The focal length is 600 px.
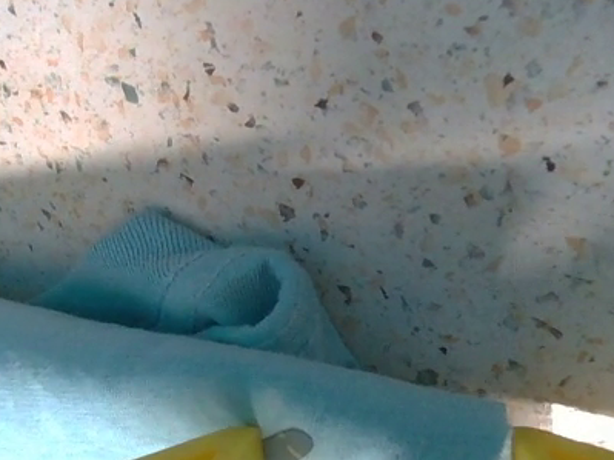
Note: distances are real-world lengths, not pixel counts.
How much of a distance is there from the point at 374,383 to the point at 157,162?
5.9 cm

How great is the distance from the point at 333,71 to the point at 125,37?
4.1 cm

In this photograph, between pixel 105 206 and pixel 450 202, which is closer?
pixel 450 202

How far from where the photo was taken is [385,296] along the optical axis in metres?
0.102

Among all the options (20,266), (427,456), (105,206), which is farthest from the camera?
(20,266)

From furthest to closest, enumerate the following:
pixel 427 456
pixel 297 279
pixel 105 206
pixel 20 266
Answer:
pixel 20 266, pixel 105 206, pixel 297 279, pixel 427 456

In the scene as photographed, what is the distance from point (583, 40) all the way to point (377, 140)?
0.106 ft

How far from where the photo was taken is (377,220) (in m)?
0.097

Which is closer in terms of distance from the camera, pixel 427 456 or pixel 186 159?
pixel 427 456

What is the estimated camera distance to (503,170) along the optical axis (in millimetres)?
83

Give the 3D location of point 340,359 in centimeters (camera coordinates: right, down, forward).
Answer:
(0.6, 2.3, 10.7)

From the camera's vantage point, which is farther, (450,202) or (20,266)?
(20,266)

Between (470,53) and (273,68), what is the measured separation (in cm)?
3.2

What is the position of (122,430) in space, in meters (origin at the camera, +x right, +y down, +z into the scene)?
(-0.030, 0.033, 0.102)

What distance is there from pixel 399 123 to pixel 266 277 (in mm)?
34

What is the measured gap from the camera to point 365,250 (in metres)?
0.100

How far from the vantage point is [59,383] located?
0.357 ft

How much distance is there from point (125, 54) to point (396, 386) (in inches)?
2.89

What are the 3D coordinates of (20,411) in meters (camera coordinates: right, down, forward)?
(-0.051, 0.033, 0.113)

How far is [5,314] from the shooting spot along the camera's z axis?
12.5cm

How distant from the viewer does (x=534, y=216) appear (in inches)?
3.26

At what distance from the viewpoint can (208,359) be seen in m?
0.096

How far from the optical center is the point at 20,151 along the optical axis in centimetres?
13.5
